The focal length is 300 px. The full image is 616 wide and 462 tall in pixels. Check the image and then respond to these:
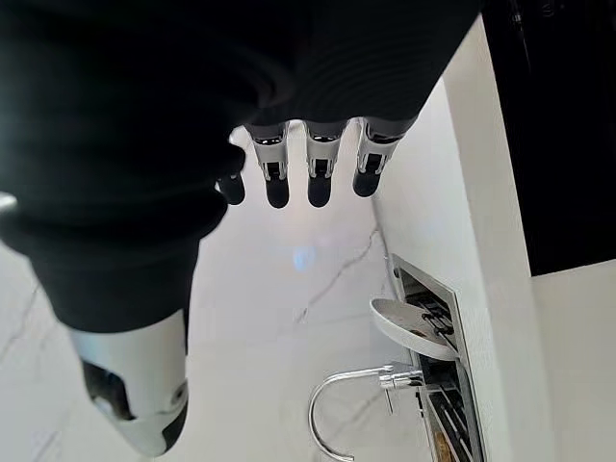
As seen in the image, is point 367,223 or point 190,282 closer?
point 190,282

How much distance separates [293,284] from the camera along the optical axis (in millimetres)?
691

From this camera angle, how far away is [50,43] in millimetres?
44

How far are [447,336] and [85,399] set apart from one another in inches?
30.83

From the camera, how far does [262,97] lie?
0.225 feet

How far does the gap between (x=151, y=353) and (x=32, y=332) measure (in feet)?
2.877

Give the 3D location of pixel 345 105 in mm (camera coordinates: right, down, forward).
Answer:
(15, -40, 87)

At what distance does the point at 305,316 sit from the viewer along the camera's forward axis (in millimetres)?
688

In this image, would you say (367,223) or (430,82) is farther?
(367,223)

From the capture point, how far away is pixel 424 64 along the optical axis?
7.8 cm

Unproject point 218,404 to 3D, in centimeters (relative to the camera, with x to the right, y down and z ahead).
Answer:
(-16.9, 35.5, 68.5)

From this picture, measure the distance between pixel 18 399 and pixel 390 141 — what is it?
3.204ft

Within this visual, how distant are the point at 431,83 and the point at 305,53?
0.141ft

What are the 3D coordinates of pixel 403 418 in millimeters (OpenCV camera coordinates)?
(243, 378, 671)

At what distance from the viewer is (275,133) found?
0.121m

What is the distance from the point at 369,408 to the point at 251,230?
1.555ft

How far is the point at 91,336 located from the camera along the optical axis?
0.202 ft

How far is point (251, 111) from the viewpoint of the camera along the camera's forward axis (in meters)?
0.069

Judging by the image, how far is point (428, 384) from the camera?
1.531 ft

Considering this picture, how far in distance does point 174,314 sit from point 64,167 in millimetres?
34
